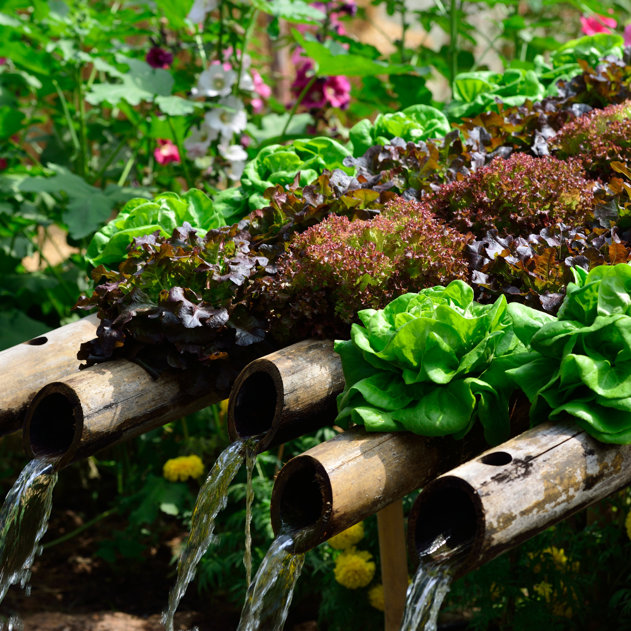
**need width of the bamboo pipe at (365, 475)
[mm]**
94 mm

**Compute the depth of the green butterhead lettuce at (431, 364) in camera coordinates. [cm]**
118.4 cm

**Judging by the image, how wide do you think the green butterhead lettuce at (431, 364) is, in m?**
0.210 m

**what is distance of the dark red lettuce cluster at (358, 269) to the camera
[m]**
1.339 m

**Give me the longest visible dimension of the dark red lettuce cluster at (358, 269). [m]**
0.294 m

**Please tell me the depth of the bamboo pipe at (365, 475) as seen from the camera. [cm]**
113.5 cm

